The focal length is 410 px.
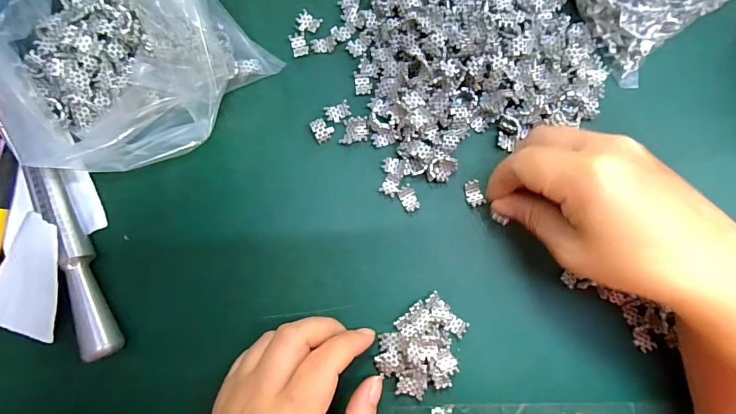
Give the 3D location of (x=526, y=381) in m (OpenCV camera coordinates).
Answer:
(0.099, 0.109, 0.259)

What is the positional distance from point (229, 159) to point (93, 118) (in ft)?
0.275

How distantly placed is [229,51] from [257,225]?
11.8 centimetres

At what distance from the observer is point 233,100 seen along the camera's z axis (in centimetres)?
27.7

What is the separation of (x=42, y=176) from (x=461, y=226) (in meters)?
0.266

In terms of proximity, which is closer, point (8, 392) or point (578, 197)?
point (578, 197)

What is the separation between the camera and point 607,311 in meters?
0.264

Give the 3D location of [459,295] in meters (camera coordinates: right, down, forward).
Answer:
(0.059, 0.057, 0.268)

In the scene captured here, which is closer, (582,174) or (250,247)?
(582,174)

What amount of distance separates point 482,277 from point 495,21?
16.3 cm

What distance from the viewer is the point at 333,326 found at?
0.244 meters

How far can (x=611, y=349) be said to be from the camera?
10.34 inches

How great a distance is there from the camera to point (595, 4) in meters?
0.270

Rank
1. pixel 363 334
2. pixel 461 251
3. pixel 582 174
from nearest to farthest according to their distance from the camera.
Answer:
pixel 582 174
pixel 363 334
pixel 461 251

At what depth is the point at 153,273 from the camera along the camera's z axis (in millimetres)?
264

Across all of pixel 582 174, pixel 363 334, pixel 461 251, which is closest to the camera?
pixel 582 174

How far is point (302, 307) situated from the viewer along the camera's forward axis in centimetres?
26.6

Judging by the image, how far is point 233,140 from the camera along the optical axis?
27.6cm

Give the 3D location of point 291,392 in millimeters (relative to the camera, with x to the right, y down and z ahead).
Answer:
(-39, 95, 212)

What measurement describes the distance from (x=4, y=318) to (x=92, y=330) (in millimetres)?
68

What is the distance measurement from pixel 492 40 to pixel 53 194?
11.44 inches

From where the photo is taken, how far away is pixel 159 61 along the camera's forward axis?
24.0 centimetres

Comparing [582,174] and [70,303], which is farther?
[70,303]
